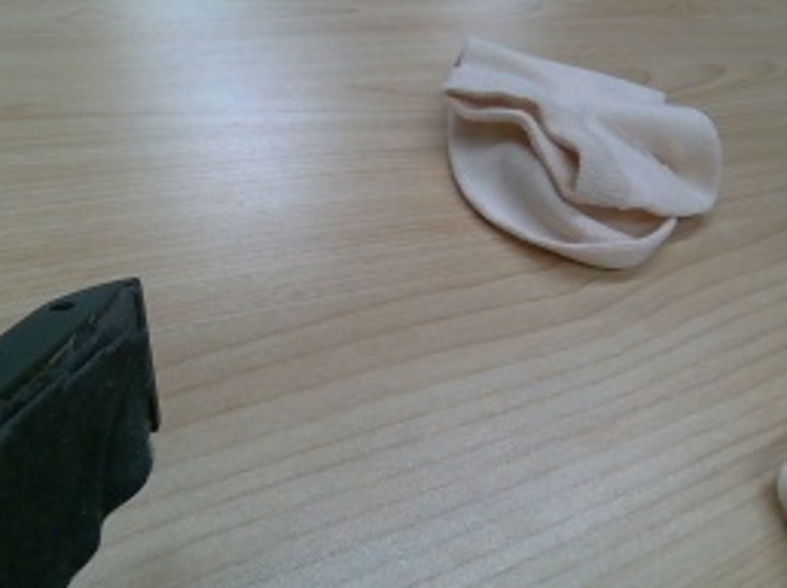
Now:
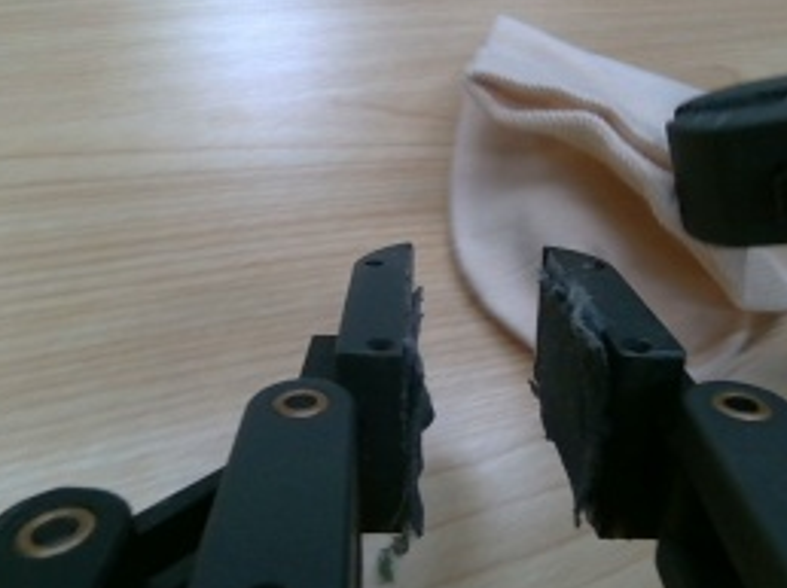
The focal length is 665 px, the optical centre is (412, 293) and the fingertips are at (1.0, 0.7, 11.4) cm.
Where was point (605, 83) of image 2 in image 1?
[548, 82]
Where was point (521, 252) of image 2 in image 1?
[506, 182]
